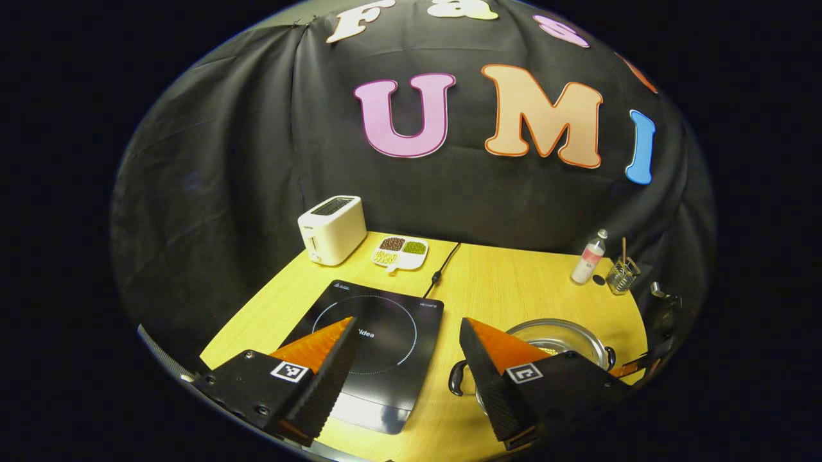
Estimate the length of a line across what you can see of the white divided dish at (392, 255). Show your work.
Physical span ≈ 15.2 cm
Edge pixels: (374, 251), (424, 258)
Apparent span = √((424 − 374)² + (258 − 251)²) = 50 px
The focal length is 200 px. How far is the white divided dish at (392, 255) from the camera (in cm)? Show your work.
Distance from the camera = focal length × physical span ÷ apparent span = 200 × 15.2 ÷ 50 = 60.8 cm
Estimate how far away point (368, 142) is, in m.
0.564
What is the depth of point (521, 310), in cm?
39.4
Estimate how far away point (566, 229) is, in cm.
51.4
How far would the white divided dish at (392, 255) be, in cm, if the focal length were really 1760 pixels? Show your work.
Distance from the camera = focal length × physical span ÷ apparent span = 1760 × 15.2 ÷ 50 = 535.0 cm
